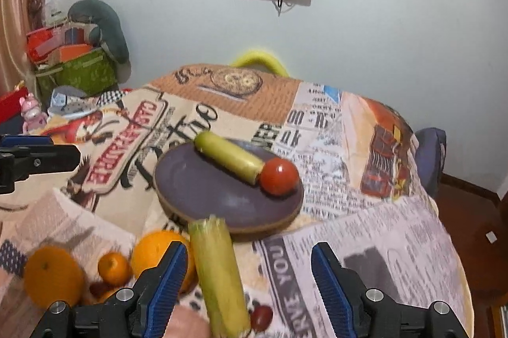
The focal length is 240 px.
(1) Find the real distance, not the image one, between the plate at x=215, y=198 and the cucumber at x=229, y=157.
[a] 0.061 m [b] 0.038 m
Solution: a
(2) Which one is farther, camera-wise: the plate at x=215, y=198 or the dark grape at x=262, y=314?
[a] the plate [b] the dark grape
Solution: a
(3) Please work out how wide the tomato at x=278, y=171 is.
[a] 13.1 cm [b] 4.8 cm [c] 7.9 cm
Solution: b
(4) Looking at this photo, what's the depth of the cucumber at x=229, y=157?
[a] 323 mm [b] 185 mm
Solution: a
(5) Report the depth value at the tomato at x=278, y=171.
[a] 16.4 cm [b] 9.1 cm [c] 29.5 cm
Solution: c
